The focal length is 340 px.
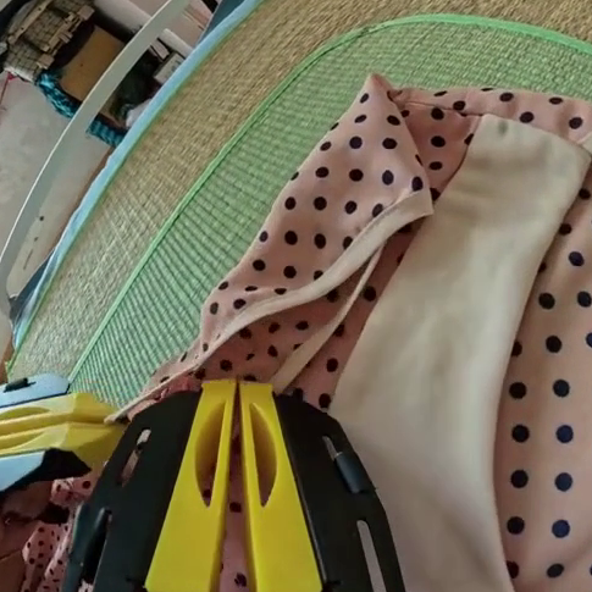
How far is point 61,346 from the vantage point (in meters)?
0.394

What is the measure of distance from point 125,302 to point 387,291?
265 millimetres

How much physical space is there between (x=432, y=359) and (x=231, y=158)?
248 mm

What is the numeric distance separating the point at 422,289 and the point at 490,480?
0.274ft

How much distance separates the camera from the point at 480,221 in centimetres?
15.0

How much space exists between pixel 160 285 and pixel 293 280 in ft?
0.531

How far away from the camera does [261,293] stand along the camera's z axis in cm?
17.2

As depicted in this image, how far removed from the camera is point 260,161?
274 mm

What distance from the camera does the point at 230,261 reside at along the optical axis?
0.244 m

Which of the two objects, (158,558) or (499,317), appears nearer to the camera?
(158,558)

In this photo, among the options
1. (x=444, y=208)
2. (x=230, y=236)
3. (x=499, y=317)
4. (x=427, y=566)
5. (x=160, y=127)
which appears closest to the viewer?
(x=427, y=566)

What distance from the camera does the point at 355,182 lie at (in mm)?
181

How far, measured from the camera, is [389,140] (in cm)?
17.3

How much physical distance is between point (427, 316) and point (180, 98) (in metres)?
0.496

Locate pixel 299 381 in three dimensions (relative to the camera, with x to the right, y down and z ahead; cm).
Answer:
(0.2, 4.1, 16.4)

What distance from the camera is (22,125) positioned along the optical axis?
174.5 cm

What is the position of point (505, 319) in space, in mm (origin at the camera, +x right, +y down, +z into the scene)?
(84, 4, 127)

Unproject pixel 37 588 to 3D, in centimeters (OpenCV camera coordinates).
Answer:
(-26.8, 29.4, 19.4)

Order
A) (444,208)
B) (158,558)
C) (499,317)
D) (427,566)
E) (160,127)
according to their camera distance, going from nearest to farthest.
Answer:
(158,558) → (427,566) → (499,317) → (444,208) → (160,127)

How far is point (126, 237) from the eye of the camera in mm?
385

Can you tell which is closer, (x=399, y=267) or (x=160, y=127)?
(x=399, y=267)

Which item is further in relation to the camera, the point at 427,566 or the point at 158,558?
the point at 427,566

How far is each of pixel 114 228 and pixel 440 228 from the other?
1.323ft
